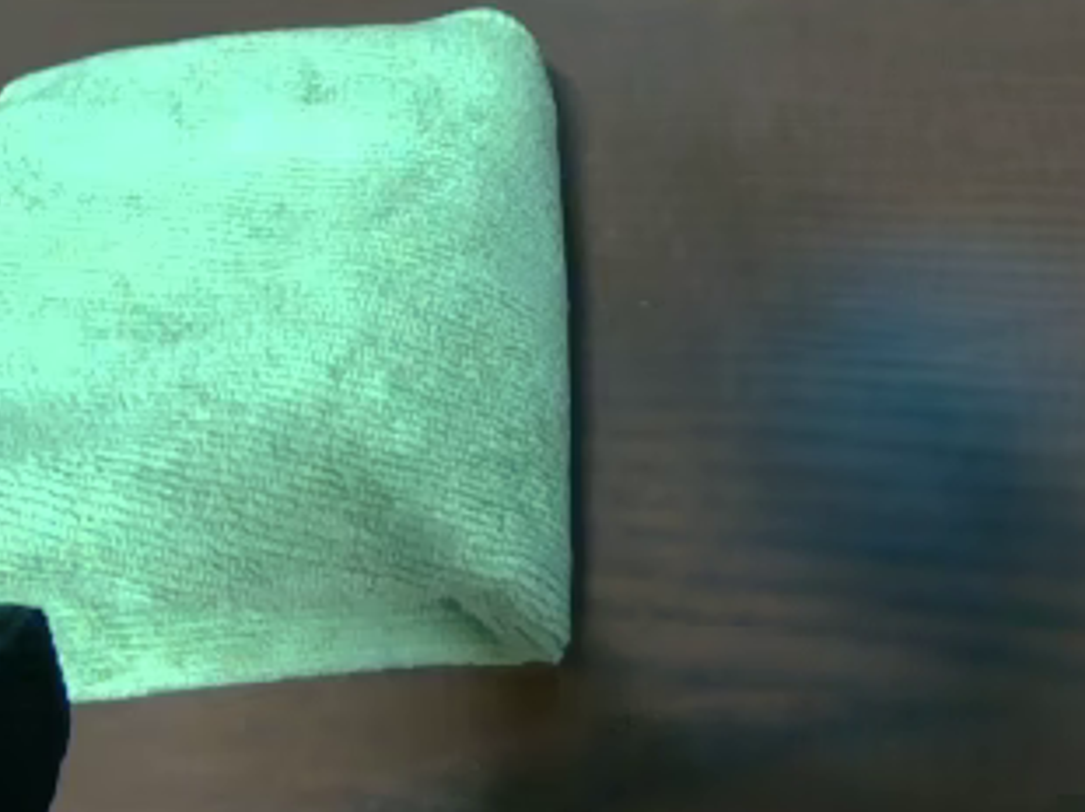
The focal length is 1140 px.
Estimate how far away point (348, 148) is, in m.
0.218
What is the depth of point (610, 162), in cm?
26.1
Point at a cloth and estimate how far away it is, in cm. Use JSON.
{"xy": [166, 407], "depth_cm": 18.9}
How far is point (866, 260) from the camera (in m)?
0.237
